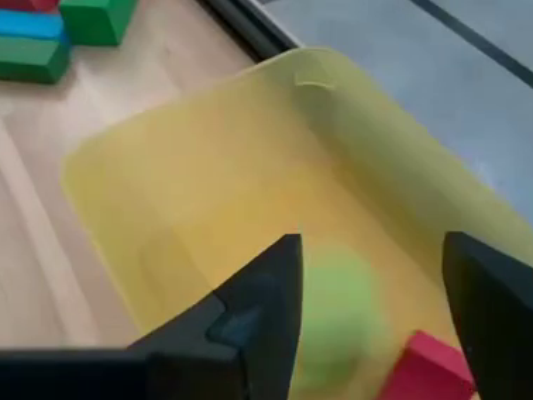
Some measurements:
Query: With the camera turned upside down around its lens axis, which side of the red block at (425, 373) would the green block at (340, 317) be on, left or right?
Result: Right.
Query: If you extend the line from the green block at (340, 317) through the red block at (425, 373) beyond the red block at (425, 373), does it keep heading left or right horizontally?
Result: Right.
